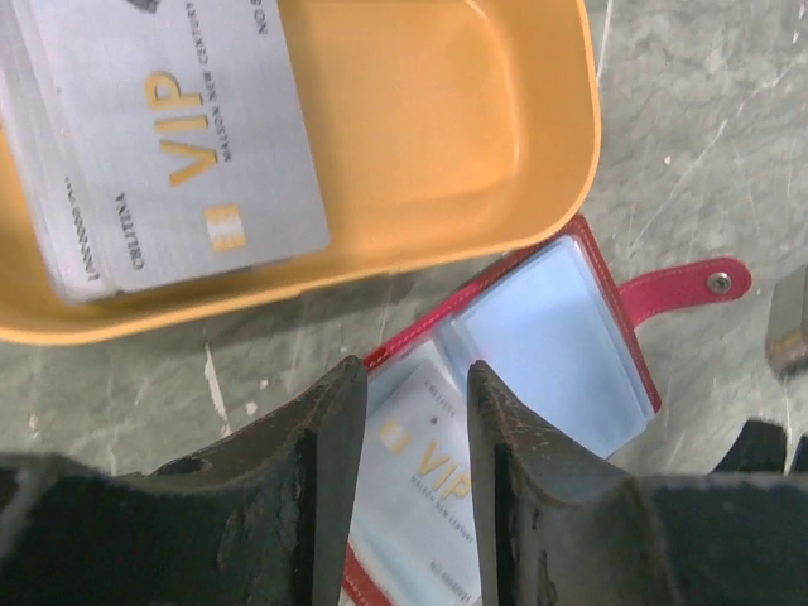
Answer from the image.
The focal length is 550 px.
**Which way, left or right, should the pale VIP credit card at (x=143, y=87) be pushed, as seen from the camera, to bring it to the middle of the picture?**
right

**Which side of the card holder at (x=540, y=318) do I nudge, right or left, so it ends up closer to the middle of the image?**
right

